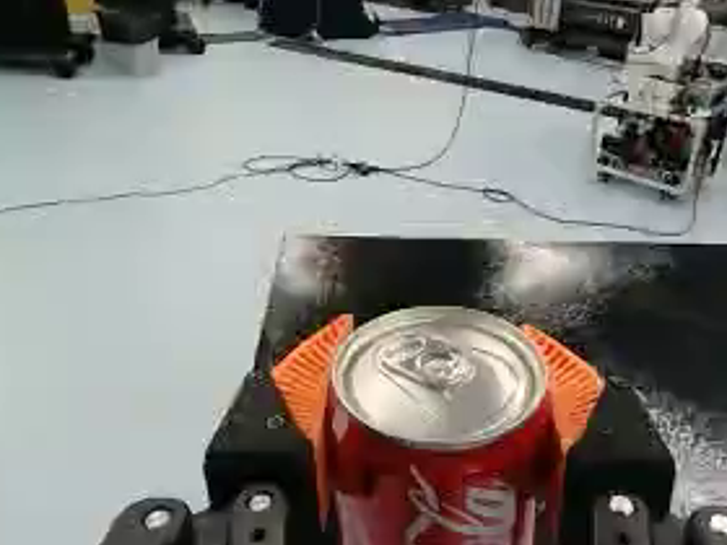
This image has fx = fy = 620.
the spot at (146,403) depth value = 1.53 m
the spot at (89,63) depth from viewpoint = 4.43 m
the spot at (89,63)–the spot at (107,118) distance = 1.31 m
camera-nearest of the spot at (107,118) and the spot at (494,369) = The spot at (494,369)
